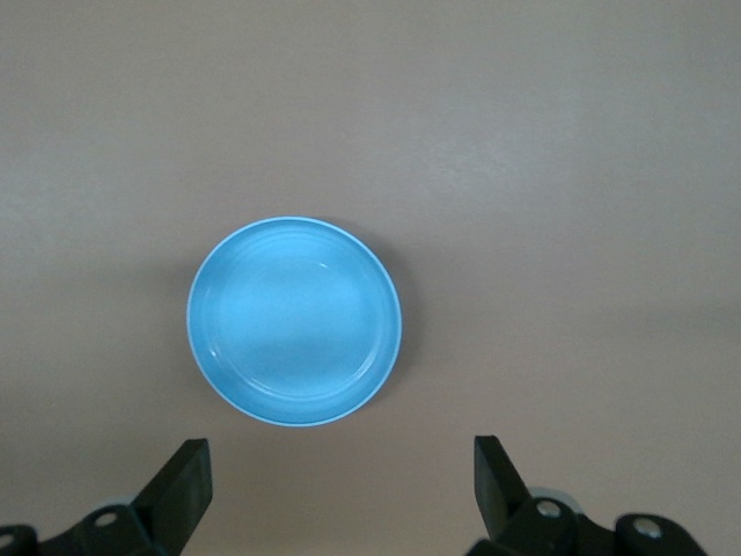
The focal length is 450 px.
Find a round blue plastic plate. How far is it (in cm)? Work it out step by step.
Position in the image: (294, 313)
Opposite edges: (188, 321), (401, 321)
Size in pixels = 401 − 188 = 213 px
Physical size ≈ 19.7 cm
Depth = focal length × physical size / size in pixels = 450 × 19.7 / 213 = 41.6 cm
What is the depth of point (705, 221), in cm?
40.5
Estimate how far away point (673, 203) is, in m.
0.404
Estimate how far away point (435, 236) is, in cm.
41.6
